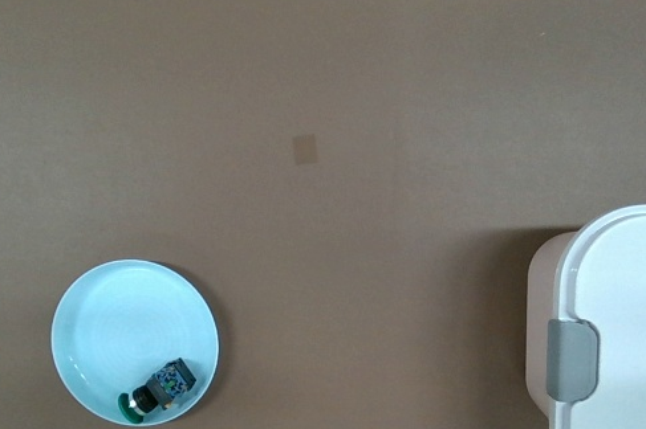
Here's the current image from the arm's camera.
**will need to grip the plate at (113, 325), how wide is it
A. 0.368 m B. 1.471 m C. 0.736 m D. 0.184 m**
D

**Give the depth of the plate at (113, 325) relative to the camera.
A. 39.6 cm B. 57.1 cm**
B

